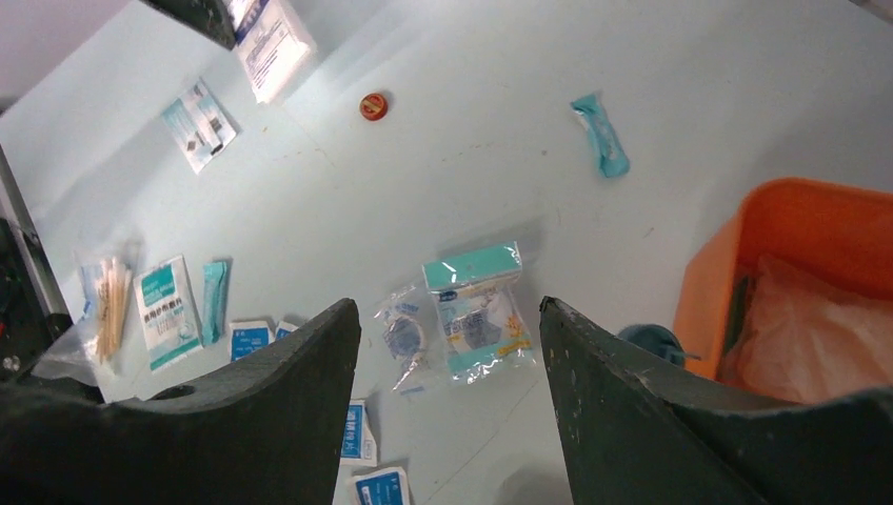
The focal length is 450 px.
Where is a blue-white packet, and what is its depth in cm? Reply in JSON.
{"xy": [358, 444], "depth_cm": 35.2}
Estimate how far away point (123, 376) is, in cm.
42.6
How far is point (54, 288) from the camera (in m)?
0.478
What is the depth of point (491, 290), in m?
0.340
